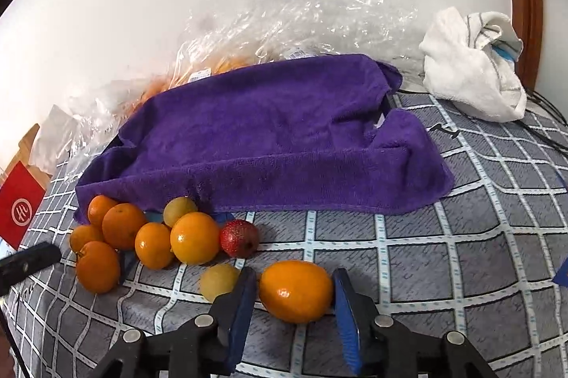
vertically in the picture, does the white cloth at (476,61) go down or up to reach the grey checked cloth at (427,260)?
down
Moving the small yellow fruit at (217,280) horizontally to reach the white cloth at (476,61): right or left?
right
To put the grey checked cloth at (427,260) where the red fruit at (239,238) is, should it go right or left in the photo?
left
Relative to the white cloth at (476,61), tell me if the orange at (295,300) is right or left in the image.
left
